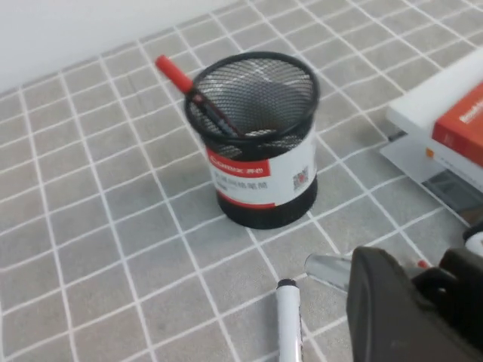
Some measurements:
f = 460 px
1. Please estimate how far the pen holder at x=256, y=143 lies from the red pen at x=179, y=78. Use m. Number only.
0.065
2. Width across the pen holder, please. Use m. Number only.
0.075
3. Let me know the depth of the pen holder. Use m. Number only.
0.285
4. How much does the pen holder measure along its longest side? Use m. Number only.
0.130
5. Please tell me the depth of the red pen as seen from the camera. Use m. Number only.
0.292
